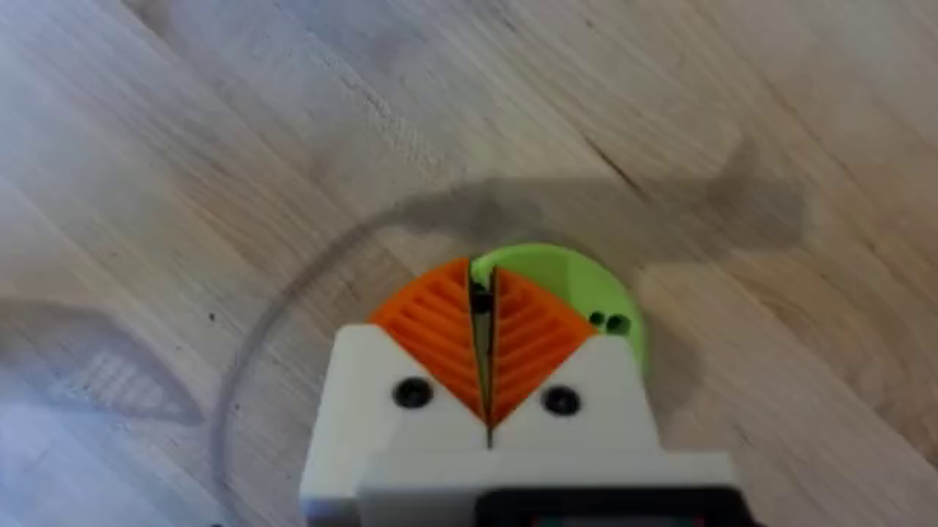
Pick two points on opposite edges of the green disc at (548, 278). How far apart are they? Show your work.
Real span ~ 6.5 cm
Opposite edges: (495, 249), (643, 330)
Span in the image = sqrt((643 - 495)**2 + (330 - 249)**2) = 169 px
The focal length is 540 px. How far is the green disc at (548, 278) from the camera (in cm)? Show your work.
Distance from the camera = focal length * real span / span in the image = 540 * 6.5 / 169 = 20.8 cm
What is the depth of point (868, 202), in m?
0.222
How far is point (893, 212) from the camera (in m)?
0.222
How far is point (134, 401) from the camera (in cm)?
23.7
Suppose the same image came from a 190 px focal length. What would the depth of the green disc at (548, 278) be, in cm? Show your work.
Distance from the camera = focal length * real span / span in the image = 190 * 6.5 / 169 = 7.3 cm
